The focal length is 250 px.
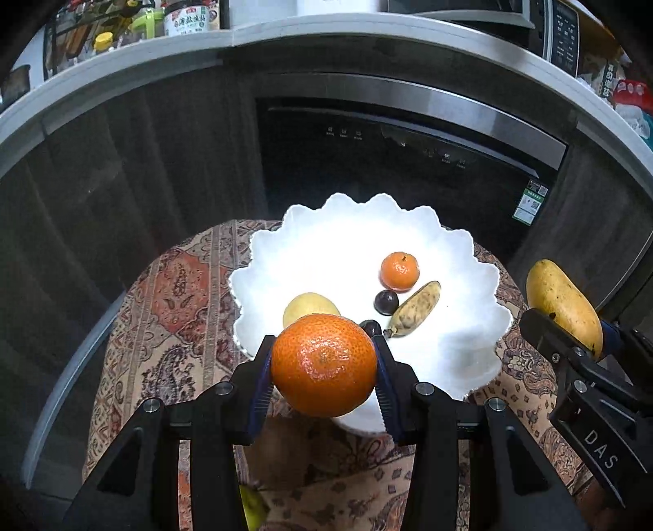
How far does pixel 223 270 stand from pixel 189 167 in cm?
24.9

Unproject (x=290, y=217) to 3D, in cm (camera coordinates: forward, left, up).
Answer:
(29.9, 4.0, 7.3)

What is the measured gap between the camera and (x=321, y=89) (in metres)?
0.357

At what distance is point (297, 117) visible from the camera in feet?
1.370

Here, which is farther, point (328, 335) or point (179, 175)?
point (179, 175)

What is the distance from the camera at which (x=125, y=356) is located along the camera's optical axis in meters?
0.229

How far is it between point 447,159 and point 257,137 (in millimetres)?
398

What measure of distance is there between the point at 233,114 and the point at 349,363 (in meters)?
0.556

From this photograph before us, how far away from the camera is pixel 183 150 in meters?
0.372

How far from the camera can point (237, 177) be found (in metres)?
0.545

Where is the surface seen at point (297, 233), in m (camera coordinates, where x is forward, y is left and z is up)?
(0.302, 0.031, 0.053)

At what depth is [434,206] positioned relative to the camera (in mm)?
434

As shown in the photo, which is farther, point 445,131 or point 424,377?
point 445,131

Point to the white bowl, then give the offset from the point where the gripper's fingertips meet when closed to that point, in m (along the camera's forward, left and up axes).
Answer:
[457, 347], offset (0.103, -0.143, -0.040)

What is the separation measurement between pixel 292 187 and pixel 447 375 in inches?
19.60

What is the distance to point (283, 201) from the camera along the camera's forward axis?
1.959ft

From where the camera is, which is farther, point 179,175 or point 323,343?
point 179,175

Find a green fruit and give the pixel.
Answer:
(253, 508)

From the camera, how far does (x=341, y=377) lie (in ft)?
0.284
